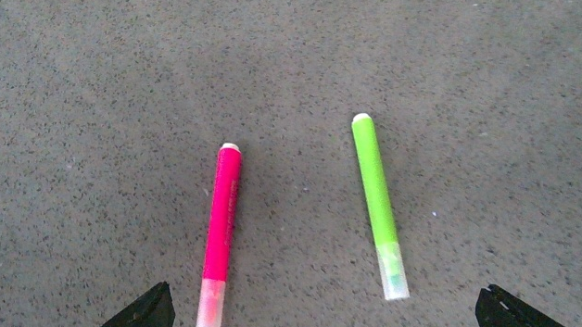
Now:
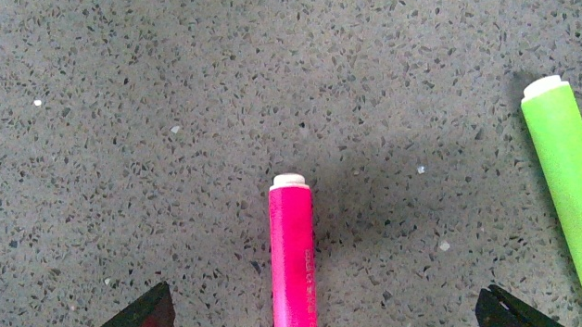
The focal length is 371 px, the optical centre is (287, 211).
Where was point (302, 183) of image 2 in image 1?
[236, 148]
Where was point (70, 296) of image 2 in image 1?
[95, 199]
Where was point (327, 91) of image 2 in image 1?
[258, 109]
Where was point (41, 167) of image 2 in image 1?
[92, 128]
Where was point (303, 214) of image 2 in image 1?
[234, 163]
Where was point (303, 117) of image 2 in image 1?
[244, 120]
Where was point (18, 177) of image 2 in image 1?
[77, 132]
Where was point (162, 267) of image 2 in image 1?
[153, 188]
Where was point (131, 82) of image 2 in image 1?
[153, 91]
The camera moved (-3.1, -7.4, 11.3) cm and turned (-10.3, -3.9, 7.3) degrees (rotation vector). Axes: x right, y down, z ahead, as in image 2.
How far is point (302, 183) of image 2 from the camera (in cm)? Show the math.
In image 1: (236, 148)
Lens distortion: small
Corrected for the turn = (236, 148) rotated by (10.3, 3.9, -7.3) degrees = (248, 83)
Parallax in y = 83 - 183 = -100 px
Pixels from centre = 83 - 211 = -128 px
Depth = (focal length · move down - pixels from centre · move ahead) / parallax = (371 · (-7.4) - (-128) · 11.3) / (-100) = (-2745.4 - (-1446.4)) / (-100) = -1299 / (-100) = 13.0 cm
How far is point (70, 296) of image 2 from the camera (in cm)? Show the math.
In image 1: (95, 199)
Lens distortion: small
Corrected for the turn = (95, 199) rotated by (10.3, 3.9, -7.3) degrees = (119, 156)
Parallax in y = 156 - 296 = -140 px
Pixels from centre = 156 - 211 = -55 px
Depth = (focal length · move down - pixels from centre · move ahead) / parallax = (371 · (-7.4) - (-55) · 11.3) / (-140) = (-2745.4 - (-621.5)) / (-140) = -2123.9 / (-140) = 15.2 cm
